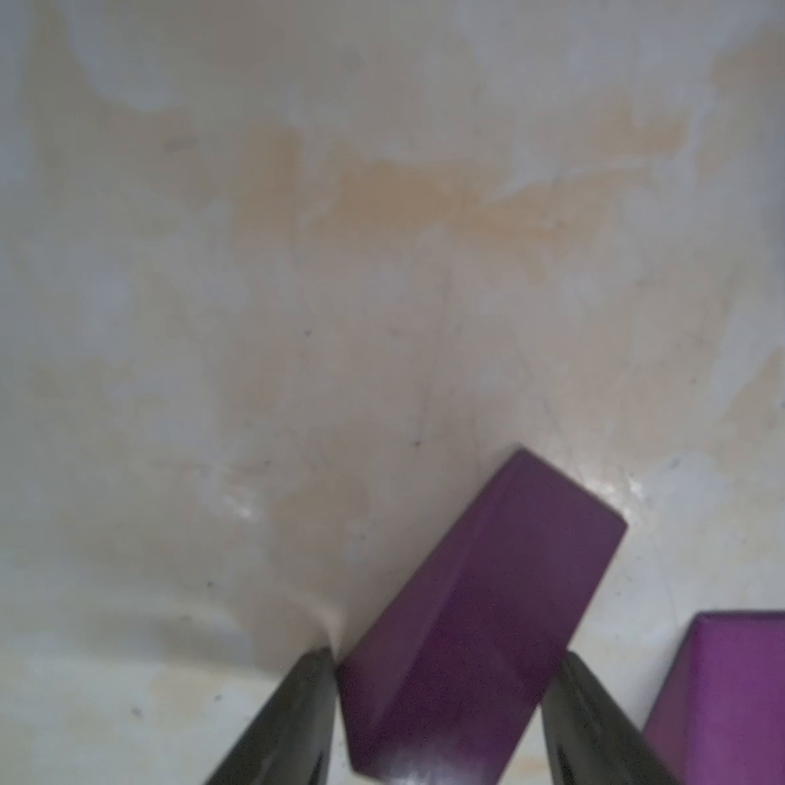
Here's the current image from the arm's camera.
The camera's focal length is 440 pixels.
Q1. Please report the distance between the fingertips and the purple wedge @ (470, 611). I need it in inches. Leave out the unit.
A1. 1.1

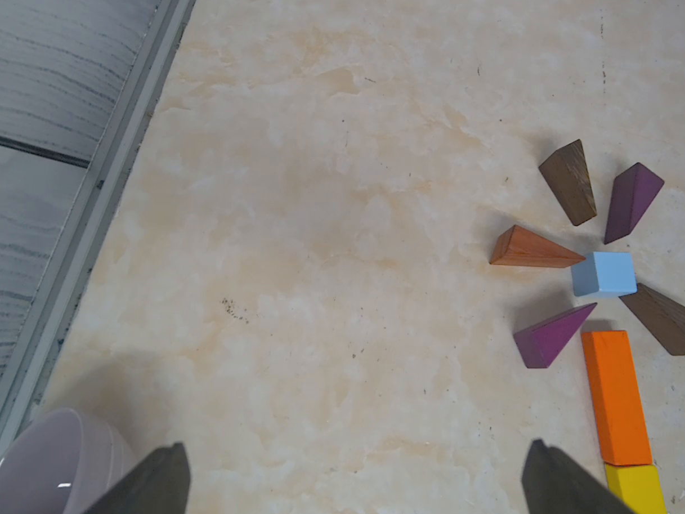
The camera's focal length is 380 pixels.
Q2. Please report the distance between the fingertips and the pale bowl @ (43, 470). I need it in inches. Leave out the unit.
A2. 10.2

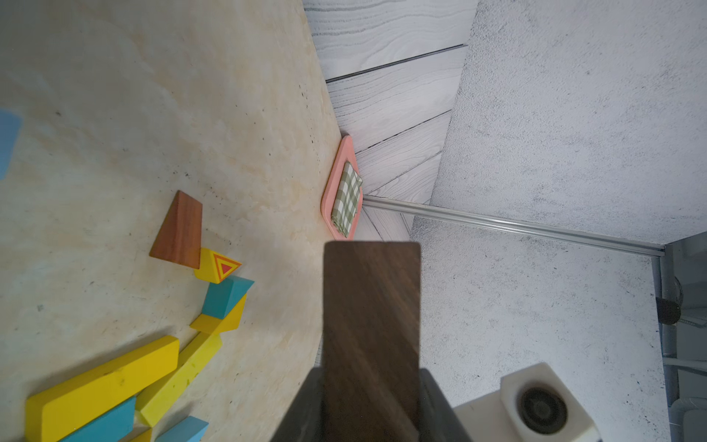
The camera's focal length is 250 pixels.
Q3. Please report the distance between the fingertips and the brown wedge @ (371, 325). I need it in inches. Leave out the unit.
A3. 1.1

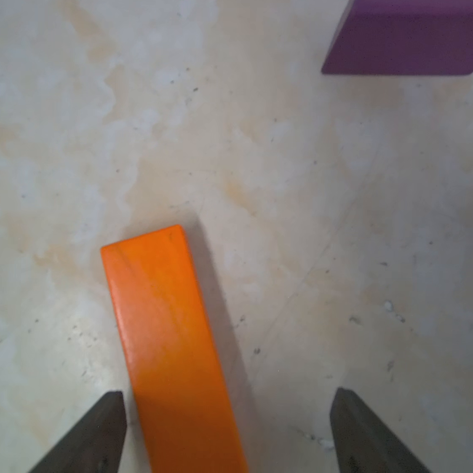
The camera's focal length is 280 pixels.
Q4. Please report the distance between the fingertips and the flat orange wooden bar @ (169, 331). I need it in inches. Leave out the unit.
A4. 1.2

